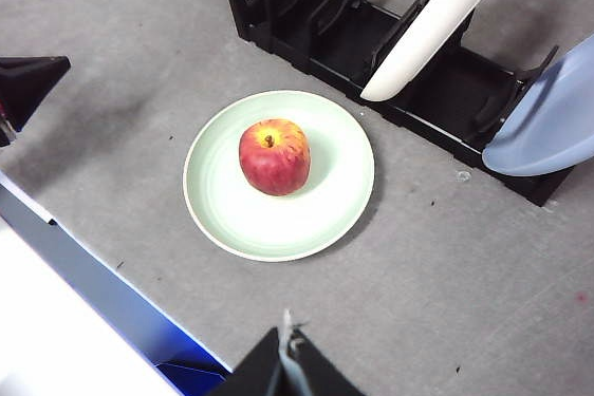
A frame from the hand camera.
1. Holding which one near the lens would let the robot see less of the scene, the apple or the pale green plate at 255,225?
the pale green plate
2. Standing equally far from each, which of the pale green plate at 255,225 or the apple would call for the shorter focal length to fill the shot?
the pale green plate
